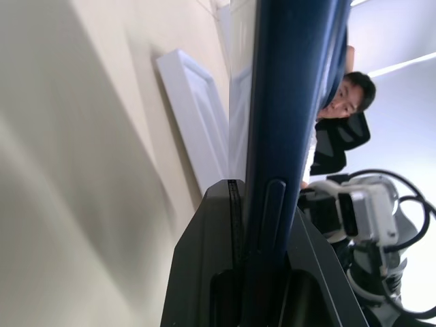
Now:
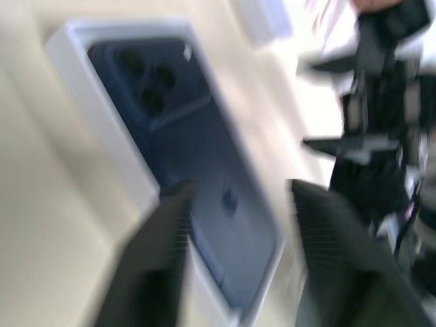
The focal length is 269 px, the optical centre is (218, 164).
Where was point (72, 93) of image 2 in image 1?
[154, 87]
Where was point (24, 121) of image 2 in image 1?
[134, 89]
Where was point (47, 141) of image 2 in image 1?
[141, 102]
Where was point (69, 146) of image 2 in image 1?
[148, 110]
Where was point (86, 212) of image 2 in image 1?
[149, 147]
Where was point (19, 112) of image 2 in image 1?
[133, 84]
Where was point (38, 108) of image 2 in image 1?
[140, 86]
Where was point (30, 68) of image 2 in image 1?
[141, 67]
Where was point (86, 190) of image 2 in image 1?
[151, 136]
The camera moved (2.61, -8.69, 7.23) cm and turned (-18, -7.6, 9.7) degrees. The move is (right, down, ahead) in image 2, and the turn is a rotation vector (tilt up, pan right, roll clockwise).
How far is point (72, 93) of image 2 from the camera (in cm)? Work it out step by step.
Match in image 1: (154, 87)
Lens distortion: small
With the camera's turn undone = (154, 87) rotated by (18, 7.6, -9.7) degrees = (163, -2)
Parallax in y = -2 - 93 = -95 px
Pixels from centre = -2 - 164 = -166 px
Depth = (focal length * move down - pixels from centre * move ahead) / parallax = (269 * (-8.69) - (-166) * 7.23) / (-95) = (-2337.61 - (-1200.18)) / (-95) = -1137.43 / (-95) = 12.0 cm
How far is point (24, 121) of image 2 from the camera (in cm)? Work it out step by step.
Match in image 1: (134, 89)
Lens distortion: small
With the camera's turn undone = (134, 89) rotated by (18, 7.6, -9.7) degrees = (143, 6)
Parallax in x = 143 - 24 = 119 px
Pixels from centre = 143 - 218 = -75 px
Depth = (focal length * move right - pixels from centre * move ahead) / parallax = (269 * 2.61 - (-75) * 7.23) / 119 = (702.09 - (-542.25)) / 119 = 1244.34 / 119 = 10.5 cm
